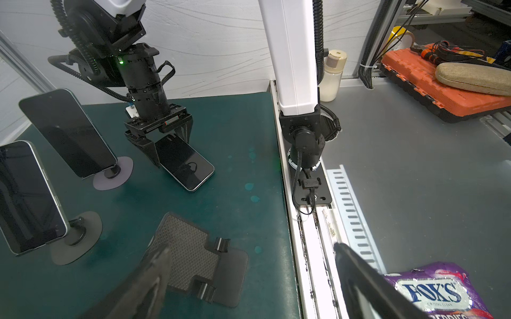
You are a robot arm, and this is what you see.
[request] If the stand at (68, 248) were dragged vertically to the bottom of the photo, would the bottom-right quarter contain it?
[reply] No.
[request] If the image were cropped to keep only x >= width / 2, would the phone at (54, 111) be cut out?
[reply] Yes.
